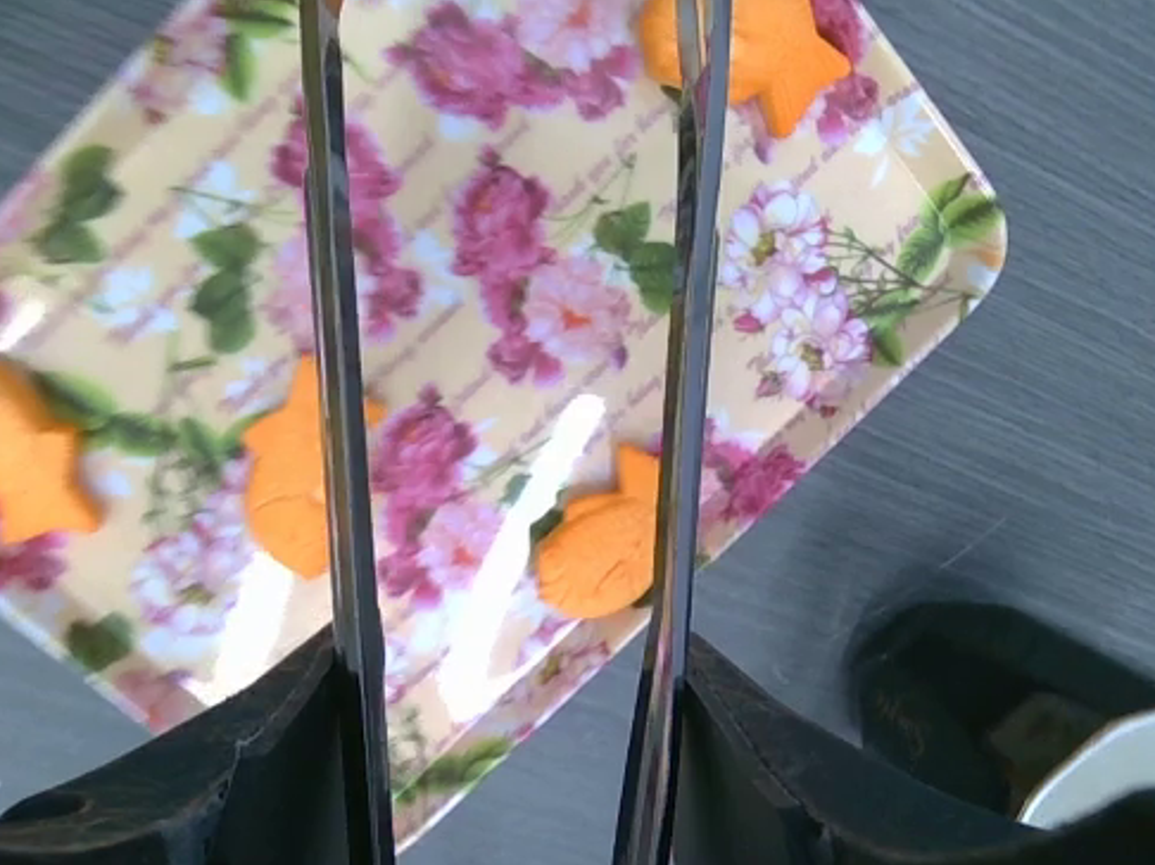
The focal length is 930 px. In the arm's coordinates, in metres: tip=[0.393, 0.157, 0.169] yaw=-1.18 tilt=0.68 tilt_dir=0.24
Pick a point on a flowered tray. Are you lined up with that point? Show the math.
Flowered tray: pixel (136, 272)
Where the gripper would land if lowered vertically: (469, 496)
Gap right in the image ≈ -0.094 m
Gap up in the image ≈ 0.066 m
Image right, in the arm's axes = (cos(yaw), sin(yaw)) = (cos(-1.18), sin(-1.18)) = (0.381, -0.925)
Image up, in the arm's axes = (-sin(yaw), cos(yaw)) = (0.925, 0.381)
Move = gap right × image right + gap up × image up = -0.094 × (0.381, -0.925) + 0.066 × (0.925, 0.381) = (0.025, 0.112) m
Goal = tip + move = (0.393, 0.157) + (0.025, 0.112) = (0.418, 0.269) m
Distance to move = √(0.025² + 0.112²) = 0.115 m
Lined up (within 0.02 m)? 0.115 ≥ 0.02, so no
